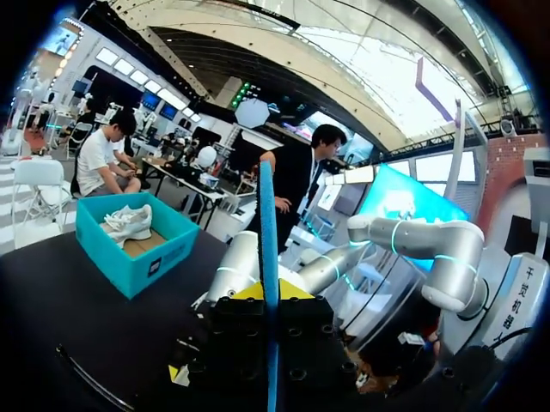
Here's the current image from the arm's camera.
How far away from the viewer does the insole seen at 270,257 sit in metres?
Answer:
0.10 m
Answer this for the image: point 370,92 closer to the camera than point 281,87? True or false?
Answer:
true
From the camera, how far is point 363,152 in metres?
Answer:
5.75 m
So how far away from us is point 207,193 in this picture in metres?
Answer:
1.93 m
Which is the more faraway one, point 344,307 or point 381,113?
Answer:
point 381,113
